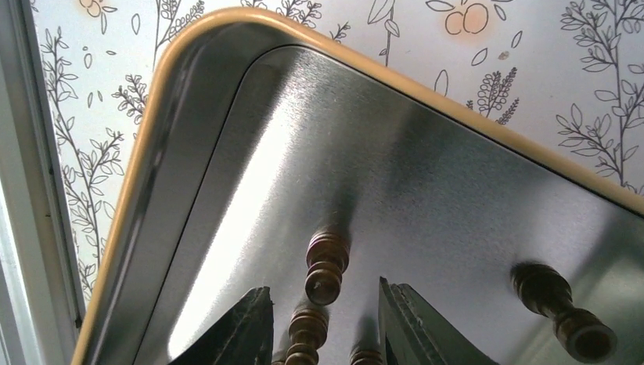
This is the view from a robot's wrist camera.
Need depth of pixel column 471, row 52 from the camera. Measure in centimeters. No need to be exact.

Around 11 centimeters

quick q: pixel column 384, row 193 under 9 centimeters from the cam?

No

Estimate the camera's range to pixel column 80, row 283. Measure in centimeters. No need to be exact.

Around 16 centimeters

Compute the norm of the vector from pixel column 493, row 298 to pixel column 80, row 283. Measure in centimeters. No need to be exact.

Around 18 centimeters

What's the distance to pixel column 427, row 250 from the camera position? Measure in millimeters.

Around 125 millimeters

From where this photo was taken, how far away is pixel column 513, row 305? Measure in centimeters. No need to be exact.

Around 13 centimeters

